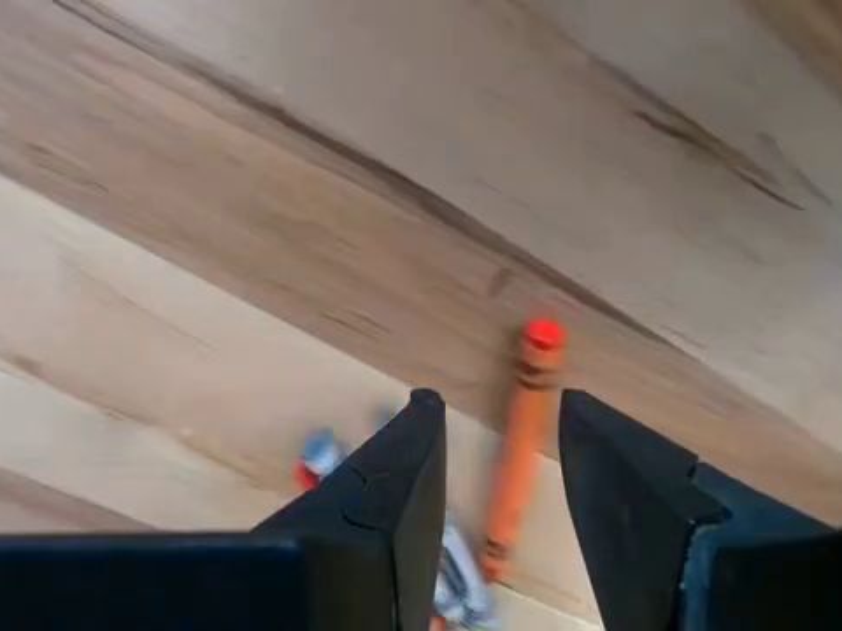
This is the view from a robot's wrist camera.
<question>With depth held fixed, what translation aligns the gripper with the orange crayon @ <544, 339>?</question>
<answer>right: 9 mm / up: 6 mm</answer>
<question>How far away from the viewer does the orange crayon @ <544, 339> sit?
a: 73 mm
b: 126 mm</question>
<answer>b</answer>
